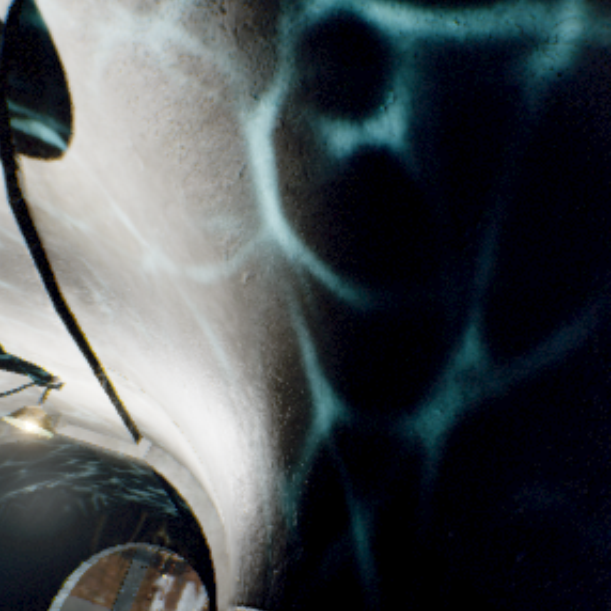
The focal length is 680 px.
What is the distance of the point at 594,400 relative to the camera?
181 centimetres

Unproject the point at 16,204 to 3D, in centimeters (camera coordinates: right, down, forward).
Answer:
(-146, -48, 382)

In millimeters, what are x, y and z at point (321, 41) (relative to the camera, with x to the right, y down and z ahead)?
(60, -698, 1977)

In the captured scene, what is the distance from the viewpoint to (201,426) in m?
4.14

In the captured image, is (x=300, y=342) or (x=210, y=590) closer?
(x=300, y=342)

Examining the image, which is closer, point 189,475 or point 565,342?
point 565,342

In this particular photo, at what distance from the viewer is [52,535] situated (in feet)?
46.8

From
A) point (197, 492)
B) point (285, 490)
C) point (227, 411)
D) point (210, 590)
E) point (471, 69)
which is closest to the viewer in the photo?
point (471, 69)

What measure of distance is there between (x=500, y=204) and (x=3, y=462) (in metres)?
9.39

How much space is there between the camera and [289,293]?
243 centimetres

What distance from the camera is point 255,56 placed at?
6.96ft

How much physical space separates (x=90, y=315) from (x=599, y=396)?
3.93 metres

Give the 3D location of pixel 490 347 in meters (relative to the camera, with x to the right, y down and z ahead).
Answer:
(0.55, 0.13, 1.95)

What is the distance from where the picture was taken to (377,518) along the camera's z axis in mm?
2162

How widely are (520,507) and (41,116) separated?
2.45 metres

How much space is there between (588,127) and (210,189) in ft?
4.39

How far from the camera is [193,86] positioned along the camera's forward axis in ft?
7.72

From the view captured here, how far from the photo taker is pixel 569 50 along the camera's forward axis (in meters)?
1.64

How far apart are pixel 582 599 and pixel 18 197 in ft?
10.9

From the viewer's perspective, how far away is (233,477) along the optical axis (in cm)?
318

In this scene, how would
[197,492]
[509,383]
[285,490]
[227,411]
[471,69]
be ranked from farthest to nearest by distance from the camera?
[197,492] > [227,411] > [285,490] > [509,383] > [471,69]

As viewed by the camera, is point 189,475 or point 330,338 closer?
point 330,338

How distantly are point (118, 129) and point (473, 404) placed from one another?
5.57 ft
